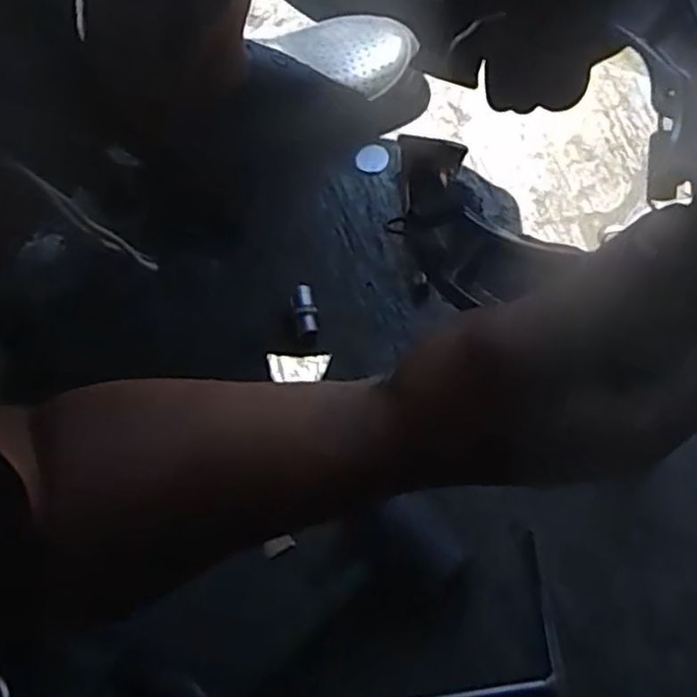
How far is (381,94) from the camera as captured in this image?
59.4cm

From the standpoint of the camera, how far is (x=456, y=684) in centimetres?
44.9

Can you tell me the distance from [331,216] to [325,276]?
55mm

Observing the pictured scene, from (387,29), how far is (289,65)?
95mm

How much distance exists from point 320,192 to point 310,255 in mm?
56

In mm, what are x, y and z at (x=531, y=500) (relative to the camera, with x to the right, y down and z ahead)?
(130, 106, 482)

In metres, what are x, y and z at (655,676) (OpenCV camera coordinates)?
(0.202, 0.214, 0.443)

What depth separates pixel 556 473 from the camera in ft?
0.76

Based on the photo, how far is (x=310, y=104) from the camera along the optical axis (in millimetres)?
589

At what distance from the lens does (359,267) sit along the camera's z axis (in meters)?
0.58

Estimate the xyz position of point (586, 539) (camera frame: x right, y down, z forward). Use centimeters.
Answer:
(16.7, 13.3, 47.4)

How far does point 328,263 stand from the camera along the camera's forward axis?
588 mm

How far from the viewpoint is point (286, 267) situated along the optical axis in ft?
1.93

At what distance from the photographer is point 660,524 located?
46.9cm

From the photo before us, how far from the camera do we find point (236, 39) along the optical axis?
55.9 cm
